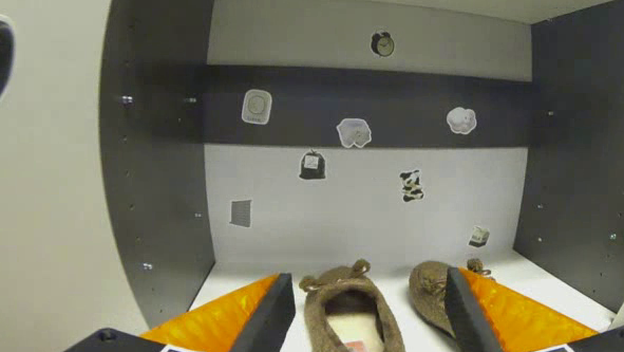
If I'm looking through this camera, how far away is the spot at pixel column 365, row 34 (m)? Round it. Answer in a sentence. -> Seen from the camera, the spot at pixel column 365, row 34 lies at a depth of 0.41m.
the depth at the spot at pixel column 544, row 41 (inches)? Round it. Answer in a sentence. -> The range from the camera to the spot at pixel column 544, row 41 is 15in.
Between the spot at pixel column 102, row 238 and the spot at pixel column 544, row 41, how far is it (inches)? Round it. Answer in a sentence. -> The direct distance between the spot at pixel column 544, row 41 and the spot at pixel column 102, row 238 works out to 23in.
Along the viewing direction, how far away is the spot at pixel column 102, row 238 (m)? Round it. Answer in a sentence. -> The distance from the camera to the spot at pixel column 102, row 238 is 0.19m.
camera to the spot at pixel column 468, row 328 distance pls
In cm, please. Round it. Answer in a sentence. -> Measured from the camera, the spot at pixel column 468, row 328 is 11cm away.
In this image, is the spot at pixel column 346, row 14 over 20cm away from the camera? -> Yes.
